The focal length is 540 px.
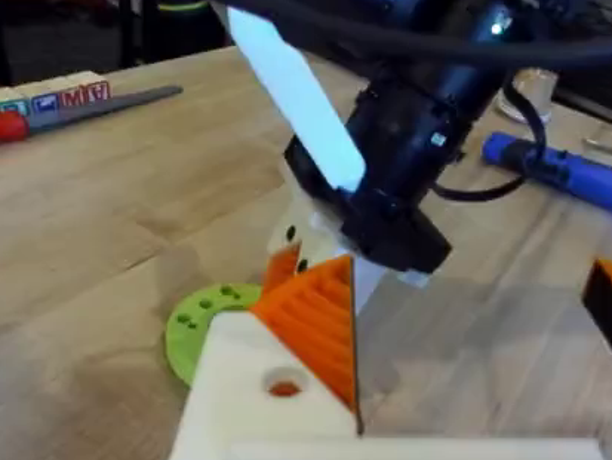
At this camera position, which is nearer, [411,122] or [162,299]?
[411,122]

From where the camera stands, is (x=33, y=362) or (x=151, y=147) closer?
(x=33, y=362)

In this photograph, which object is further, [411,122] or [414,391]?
[414,391]

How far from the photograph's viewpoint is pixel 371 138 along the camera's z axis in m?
0.264

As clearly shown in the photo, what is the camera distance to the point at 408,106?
25.4 cm

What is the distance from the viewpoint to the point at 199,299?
1.219 feet

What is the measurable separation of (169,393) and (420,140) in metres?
0.210

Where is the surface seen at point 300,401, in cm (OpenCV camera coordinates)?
(-0.1, 3.4, 10.6)

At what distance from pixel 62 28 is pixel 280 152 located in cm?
299.7

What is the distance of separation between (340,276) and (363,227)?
9.6 cm

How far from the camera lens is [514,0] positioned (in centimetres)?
23.0

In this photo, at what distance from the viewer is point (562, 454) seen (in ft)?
0.272

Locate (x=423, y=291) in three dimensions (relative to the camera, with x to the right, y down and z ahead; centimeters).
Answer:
(9.7, 5.1, 43.9)

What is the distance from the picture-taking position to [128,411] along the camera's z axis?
0.316 m

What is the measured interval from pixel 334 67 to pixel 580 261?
1.661ft

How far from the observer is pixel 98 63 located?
2.785m

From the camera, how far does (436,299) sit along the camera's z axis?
0.433m

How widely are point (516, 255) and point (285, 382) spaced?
439mm

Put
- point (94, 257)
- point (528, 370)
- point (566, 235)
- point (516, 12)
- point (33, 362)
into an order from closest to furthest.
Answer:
point (516, 12) < point (33, 362) < point (528, 370) < point (94, 257) < point (566, 235)

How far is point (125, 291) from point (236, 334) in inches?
11.43

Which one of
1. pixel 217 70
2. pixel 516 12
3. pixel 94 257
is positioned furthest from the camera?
pixel 217 70

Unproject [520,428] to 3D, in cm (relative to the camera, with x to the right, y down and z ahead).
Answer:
(14.0, 12.9, 33.9)

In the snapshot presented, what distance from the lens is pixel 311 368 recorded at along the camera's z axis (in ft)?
0.388
